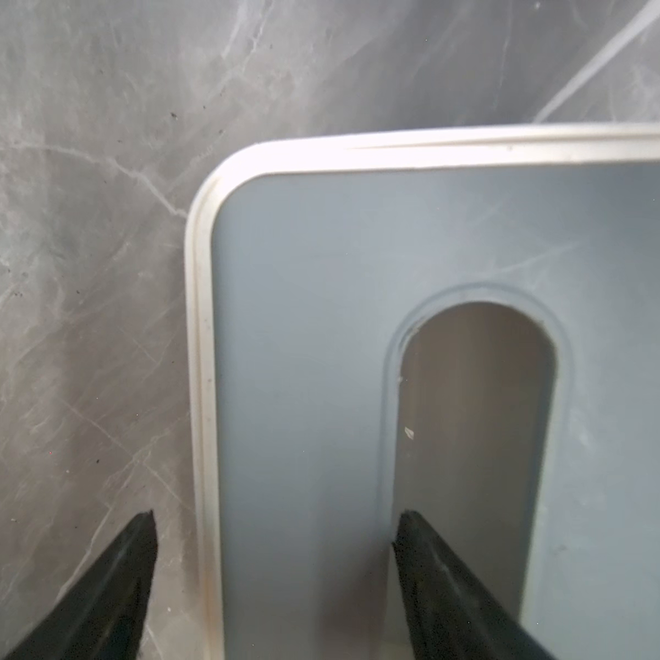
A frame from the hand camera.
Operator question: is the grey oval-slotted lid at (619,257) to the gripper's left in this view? No.
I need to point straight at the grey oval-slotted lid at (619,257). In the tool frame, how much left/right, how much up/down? To line the gripper up with the grey oval-slotted lid at (619,257) in its own frame, it should move 68 mm right and 66 mm up.
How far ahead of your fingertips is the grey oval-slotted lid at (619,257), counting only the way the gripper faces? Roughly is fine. The grey oval-slotted lid at (619,257) is 1 centimeter ahead.
